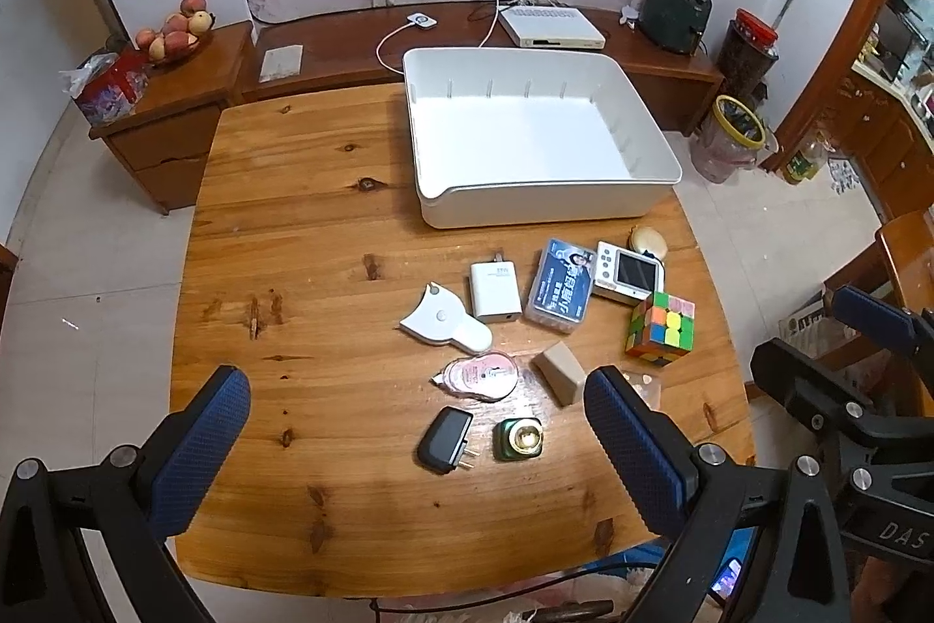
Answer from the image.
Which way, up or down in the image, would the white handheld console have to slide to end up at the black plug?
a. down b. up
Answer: a
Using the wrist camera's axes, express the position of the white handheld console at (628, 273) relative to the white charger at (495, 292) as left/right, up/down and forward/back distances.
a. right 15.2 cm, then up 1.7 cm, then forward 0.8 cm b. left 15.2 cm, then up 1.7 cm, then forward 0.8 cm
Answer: a
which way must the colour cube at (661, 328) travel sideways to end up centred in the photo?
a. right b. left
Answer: b
